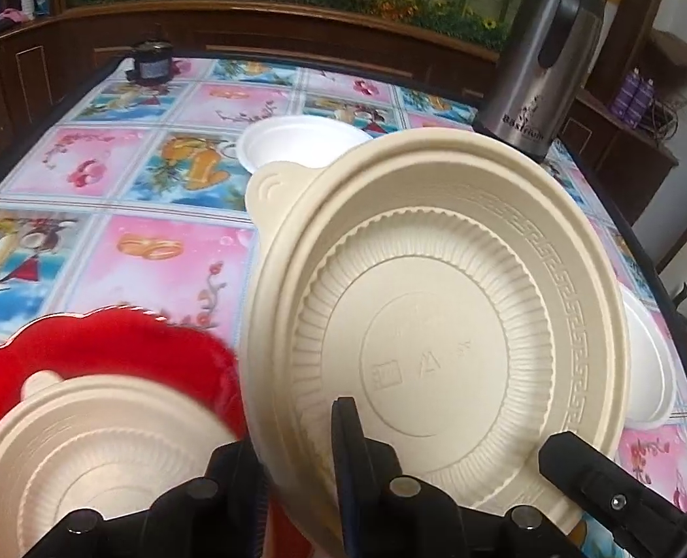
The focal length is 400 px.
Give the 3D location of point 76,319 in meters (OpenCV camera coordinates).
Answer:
(-0.142, 0.020, 0.180)

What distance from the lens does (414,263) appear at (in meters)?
0.151

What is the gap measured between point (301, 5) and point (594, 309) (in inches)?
50.72

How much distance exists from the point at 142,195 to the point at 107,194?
0.115ft

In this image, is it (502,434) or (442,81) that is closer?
(502,434)

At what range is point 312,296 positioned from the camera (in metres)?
0.129

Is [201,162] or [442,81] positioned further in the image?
[442,81]

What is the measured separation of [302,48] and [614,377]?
1289 millimetres

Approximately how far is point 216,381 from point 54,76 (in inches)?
59.63

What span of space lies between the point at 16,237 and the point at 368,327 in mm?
315

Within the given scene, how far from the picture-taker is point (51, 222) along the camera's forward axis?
279 millimetres

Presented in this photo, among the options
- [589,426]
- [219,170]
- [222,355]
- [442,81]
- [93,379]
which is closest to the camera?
[589,426]

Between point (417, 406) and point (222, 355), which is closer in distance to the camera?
point (417, 406)

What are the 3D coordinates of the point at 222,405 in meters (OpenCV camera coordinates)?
(-0.056, 0.059, 0.177)

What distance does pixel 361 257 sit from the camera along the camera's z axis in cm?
14.1

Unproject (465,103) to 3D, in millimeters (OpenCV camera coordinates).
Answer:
(218, -308, 639)

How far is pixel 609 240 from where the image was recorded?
0.463 metres

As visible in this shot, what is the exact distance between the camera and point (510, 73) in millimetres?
476

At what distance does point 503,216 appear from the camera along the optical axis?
0.148 meters

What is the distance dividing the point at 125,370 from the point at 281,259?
0.437ft

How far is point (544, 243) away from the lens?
0.480 feet

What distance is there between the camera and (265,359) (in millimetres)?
97

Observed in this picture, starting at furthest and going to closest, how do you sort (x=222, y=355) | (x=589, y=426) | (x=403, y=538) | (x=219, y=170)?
(x=219, y=170)
(x=222, y=355)
(x=589, y=426)
(x=403, y=538)
